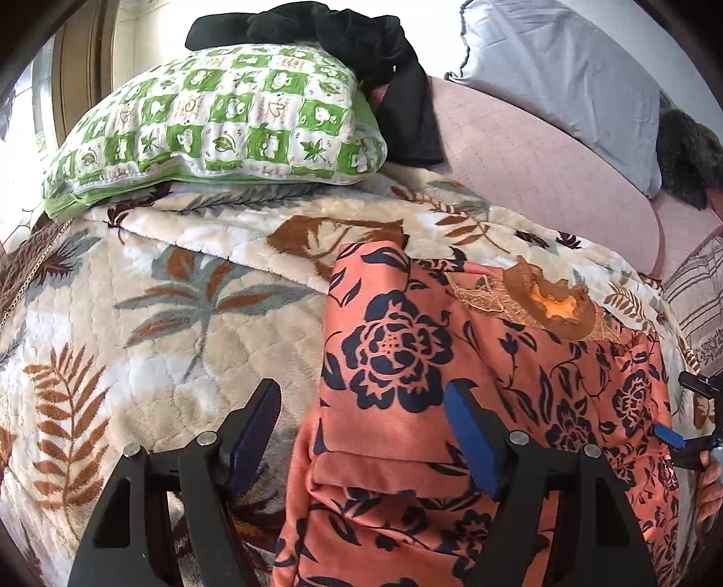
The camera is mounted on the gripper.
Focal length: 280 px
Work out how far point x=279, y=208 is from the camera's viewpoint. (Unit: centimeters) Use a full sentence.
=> Along the camera's viewing axis, point x=279, y=208 is 28.8 centimeters out.
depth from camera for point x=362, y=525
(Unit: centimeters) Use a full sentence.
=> Looking through the camera, point x=362, y=525 is about 11.5 centimeters away.
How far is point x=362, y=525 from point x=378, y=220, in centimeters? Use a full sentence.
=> Point x=378, y=220 lies at a distance from point x=362, y=525 of about 29.7 centimeters.
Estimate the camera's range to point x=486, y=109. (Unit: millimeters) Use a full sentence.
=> The distance between the lens and point x=486, y=109 is 331 millimeters.
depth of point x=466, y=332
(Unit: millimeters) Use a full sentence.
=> Point x=466, y=332 lies at roughly 203 millimeters from the camera.
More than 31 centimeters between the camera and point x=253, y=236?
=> No
